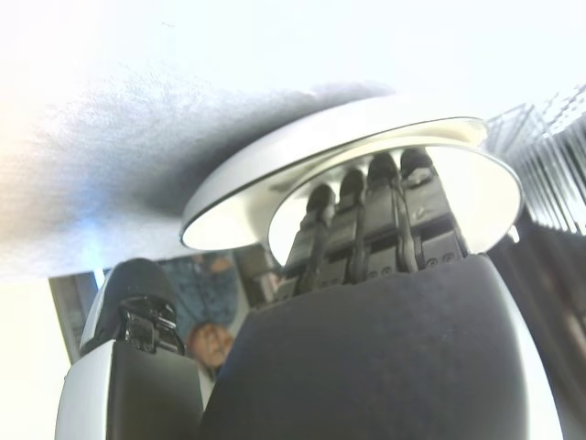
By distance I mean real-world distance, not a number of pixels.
How far is it from the spot at (84, 65) over to the spot at (4, 96)? A rough figure will do.
2 centimetres

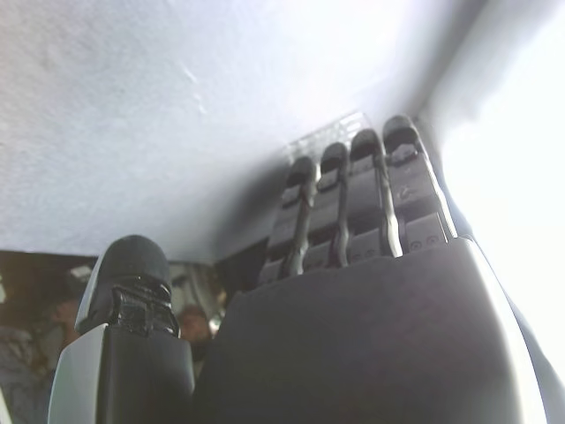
How far is it from the spot at (423, 49) over to the spot at (119, 94)? A rough figure will do.
34 centimetres

